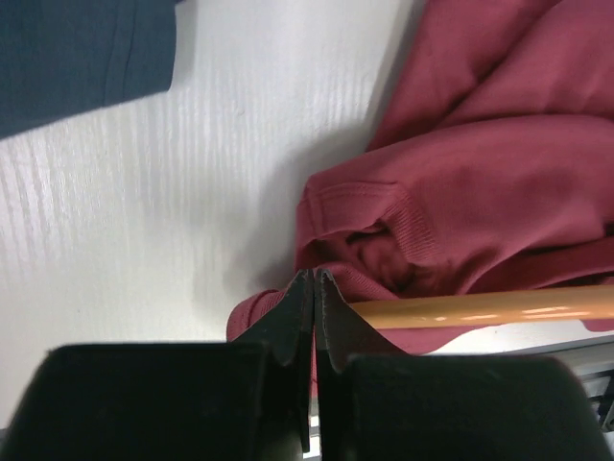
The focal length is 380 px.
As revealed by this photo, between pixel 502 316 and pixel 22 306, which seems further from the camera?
pixel 22 306

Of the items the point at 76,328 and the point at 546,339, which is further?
the point at 546,339

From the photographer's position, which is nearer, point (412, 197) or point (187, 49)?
point (187, 49)

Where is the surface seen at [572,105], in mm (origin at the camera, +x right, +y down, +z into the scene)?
(130, -63, 185)

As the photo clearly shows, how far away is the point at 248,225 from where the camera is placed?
191 millimetres

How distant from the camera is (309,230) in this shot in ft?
0.534

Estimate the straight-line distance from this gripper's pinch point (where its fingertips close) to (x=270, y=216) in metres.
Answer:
0.055

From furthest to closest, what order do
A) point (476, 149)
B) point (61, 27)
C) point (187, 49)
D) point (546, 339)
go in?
point (546, 339) > point (476, 149) > point (187, 49) > point (61, 27)

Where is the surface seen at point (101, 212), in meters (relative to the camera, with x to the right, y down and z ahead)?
(-0.096, -0.008, 0.169)

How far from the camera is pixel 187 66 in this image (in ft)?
0.515

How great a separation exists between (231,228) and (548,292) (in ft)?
0.461

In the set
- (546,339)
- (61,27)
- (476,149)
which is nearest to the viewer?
(61,27)

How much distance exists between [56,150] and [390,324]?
155mm

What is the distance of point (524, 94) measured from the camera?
0.176 m

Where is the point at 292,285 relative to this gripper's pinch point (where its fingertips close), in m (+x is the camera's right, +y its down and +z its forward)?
(-0.008, -0.001, -0.024)

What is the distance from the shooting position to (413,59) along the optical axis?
167mm

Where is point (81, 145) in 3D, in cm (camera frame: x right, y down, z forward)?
(-9.7, -3.6, 15.7)

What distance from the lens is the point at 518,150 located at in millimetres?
182

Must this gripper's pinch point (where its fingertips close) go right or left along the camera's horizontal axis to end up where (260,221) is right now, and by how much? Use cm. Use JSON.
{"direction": "left", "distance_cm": 2.7}

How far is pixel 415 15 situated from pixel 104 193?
165 mm

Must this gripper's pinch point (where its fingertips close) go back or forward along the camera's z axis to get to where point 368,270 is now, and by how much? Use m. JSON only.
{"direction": "forward", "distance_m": 0.035}

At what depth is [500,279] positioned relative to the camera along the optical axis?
0.212 meters

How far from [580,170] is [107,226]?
9.51 inches

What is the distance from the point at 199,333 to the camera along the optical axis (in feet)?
0.678

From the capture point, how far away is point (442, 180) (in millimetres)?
178

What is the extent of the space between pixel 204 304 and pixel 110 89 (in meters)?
0.112

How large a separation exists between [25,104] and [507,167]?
210mm
